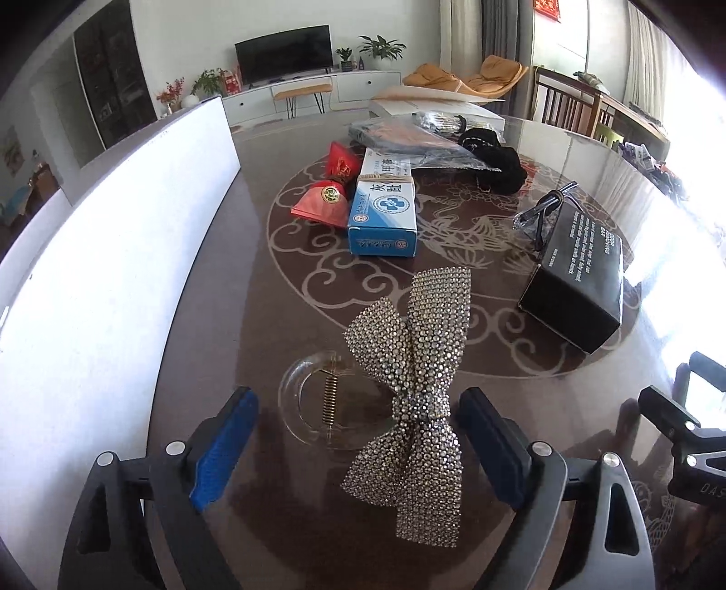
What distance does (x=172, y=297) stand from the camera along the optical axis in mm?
160

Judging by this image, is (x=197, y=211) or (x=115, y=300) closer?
(x=115, y=300)

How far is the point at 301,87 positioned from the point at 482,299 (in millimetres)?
2793

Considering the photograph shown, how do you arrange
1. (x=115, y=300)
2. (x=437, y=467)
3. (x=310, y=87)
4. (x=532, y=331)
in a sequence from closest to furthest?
(x=437, y=467), (x=115, y=300), (x=532, y=331), (x=310, y=87)

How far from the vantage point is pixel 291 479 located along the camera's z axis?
10.5 cm

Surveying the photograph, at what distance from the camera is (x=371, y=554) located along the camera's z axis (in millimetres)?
84

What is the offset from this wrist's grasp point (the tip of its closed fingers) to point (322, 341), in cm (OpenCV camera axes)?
(-1.7, -2.1, 1.5)

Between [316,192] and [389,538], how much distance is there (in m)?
0.211

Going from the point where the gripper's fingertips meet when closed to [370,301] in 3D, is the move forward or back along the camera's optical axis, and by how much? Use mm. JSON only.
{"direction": "forward", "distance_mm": 28}

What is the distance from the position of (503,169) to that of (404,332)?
0.212 m

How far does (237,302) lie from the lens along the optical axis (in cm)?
16.5

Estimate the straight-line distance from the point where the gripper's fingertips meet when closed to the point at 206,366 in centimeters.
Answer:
8.4

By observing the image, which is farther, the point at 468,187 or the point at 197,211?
the point at 468,187

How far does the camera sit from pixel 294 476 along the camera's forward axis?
4.18 inches

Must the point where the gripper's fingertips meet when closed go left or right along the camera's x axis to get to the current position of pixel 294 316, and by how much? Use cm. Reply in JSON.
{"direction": "left", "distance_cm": 3.4}

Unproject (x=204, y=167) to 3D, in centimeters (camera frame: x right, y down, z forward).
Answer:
(-13.7, -13.4, 20.2)

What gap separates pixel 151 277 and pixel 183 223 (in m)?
0.058

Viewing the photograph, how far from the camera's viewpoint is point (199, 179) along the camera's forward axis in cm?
19.4

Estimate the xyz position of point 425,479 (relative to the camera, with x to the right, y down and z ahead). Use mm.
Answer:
(22, 51, 74)

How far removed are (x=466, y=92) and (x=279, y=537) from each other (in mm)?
2166

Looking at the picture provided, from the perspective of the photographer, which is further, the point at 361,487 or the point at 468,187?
the point at 468,187

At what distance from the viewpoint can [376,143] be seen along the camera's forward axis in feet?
0.710

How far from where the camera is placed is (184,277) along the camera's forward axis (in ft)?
0.579

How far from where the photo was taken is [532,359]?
12.8 centimetres

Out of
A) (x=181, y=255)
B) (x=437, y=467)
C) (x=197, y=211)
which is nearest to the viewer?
(x=437, y=467)

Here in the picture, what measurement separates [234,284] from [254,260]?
2.4 cm

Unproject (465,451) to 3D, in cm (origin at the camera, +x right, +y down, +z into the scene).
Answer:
(4.9, 6.0, 10.6)
